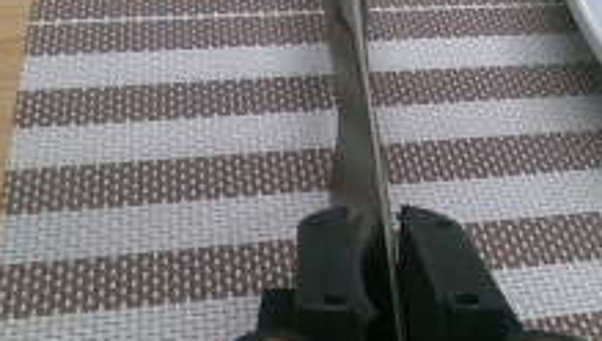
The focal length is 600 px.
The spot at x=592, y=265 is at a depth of 11.9 centimetres.
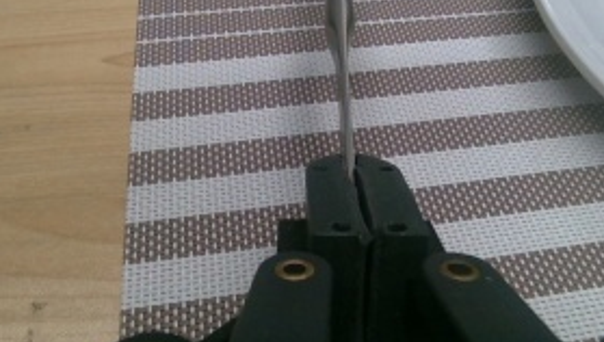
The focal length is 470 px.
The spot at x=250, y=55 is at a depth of 15.7 centimetres.
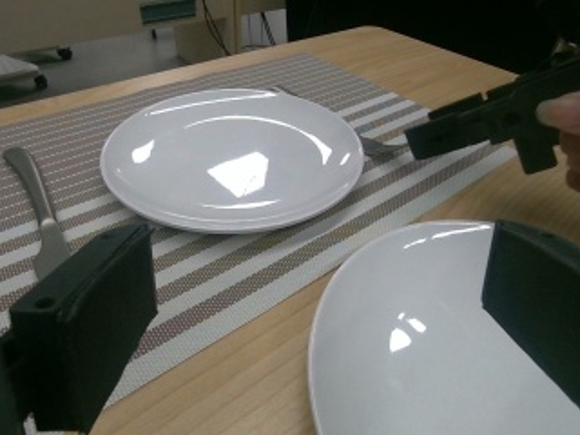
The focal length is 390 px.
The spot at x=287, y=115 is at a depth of 36.5 centimetres.
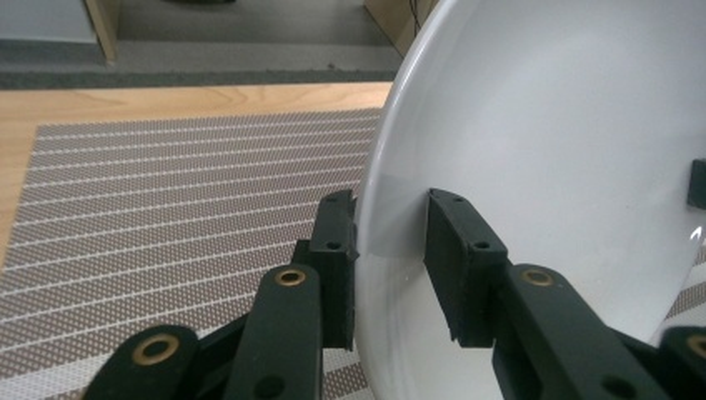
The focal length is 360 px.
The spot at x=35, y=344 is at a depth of 14.8 centimetres.
